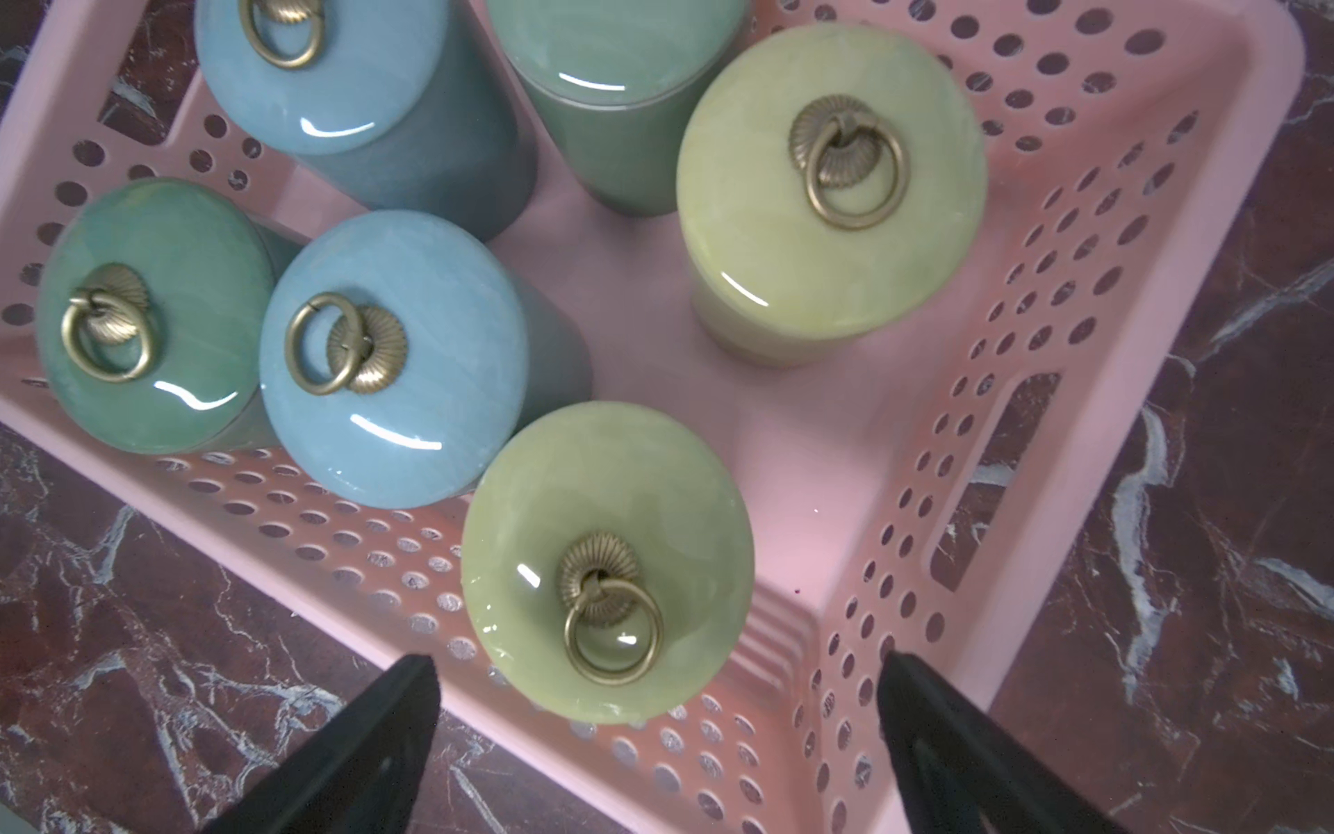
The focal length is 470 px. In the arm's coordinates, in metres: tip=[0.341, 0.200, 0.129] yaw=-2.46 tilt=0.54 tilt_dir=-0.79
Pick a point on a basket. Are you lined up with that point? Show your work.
Basket: at (1084, 288)
Where the gripper would land: (662, 644)
Error right in the picture ≈ 0.125 m
Error up in the picture ≈ 0.088 m
Picture right, in the arm's axes = (cos(yaw), sin(yaw)) = (cos(-2.46), sin(-2.46)) = (-0.777, -0.630)
Picture up, in the arm's axes = (-sin(yaw), cos(yaw)) = (0.630, -0.777)
Move = error right × picture right + error up × picture up = 0.125 × (-0.777, -0.630) + 0.088 × (0.630, -0.777) = (-0.042, -0.147) m
Target = tip + move = (0.341, 0.200) + (-0.042, -0.147) = (0.299, 0.053) m
Distance to move = √((-0.042)² + (-0.147)²) = 0.153 m
Lined up (within 0.02 m)? 0.153 ≥ 0.02, so no
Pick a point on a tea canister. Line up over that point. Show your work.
Tea canister: at (606, 520)
Where the gripper would land: (662, 644)
Error right in the picture ≈ -0.015 m
Error up in the picture ≈ 0.026 m
Picture right, in the arm's axes = (cos(yaw), sin(yaw)) = (cos(-2.46), sin(-2.46)) = (-0.777, -0.630)
Picture up, in the arm's axes = (-sin(yaw), cos(yaw)) = (0.630, -0.777)
Move = error right × picture right + error up × picture up = -0.015 × (-0.777, -0.630) + 0.026 × (0.630, -0.777) = (0.028, -0.011) m
Target = tip + move = (0.341, 0.200) + (0.028, -0.011) = (0.369, 0.189) m
Distance to move = √(0.028² + (-0.011)²) = 0.030 m
Lined up before moving (within 0.02 m)? 0.030 ≥ 0.02, so no
